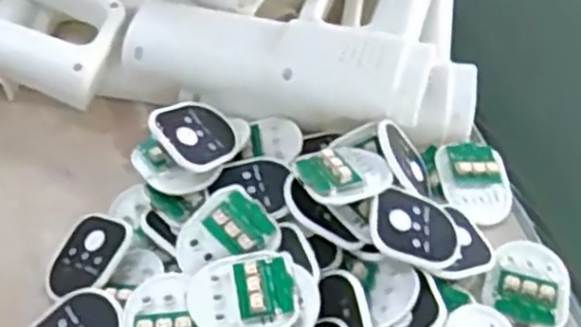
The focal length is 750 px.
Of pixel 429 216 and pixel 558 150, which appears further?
pixel 558 150

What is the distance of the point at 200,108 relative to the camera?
1.582 ft

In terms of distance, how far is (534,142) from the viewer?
2.698 feet

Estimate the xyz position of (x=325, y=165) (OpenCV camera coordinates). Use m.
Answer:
(0.021, 0.001, 0.448)

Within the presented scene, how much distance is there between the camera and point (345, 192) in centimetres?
43.4

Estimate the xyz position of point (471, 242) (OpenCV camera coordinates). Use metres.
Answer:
(0.111, 0.048, 0.461)

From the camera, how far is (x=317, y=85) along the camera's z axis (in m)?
0.491

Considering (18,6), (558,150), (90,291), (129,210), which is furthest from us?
(558,150)

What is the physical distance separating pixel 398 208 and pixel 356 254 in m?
0.037

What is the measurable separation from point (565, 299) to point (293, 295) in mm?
170

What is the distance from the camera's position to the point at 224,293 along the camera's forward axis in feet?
1.338

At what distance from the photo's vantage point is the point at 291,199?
17.66 inches

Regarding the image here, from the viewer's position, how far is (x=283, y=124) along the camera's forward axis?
1.664ft

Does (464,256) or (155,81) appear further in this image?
(155,81)

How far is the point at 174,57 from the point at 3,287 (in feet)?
0.608

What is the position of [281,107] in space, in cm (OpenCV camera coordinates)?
(-0.6, -3.8, 50.3)

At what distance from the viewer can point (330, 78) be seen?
0.488 m

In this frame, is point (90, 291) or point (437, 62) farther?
point (437, 62)

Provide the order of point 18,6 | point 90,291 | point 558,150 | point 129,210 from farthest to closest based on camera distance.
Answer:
point 558,150 → point 18,6 → point 129,210 → point 90,291

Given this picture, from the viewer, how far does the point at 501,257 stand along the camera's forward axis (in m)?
0.468

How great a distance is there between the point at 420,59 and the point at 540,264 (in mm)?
150

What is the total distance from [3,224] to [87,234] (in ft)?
0.212

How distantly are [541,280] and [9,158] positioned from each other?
35.3 cm
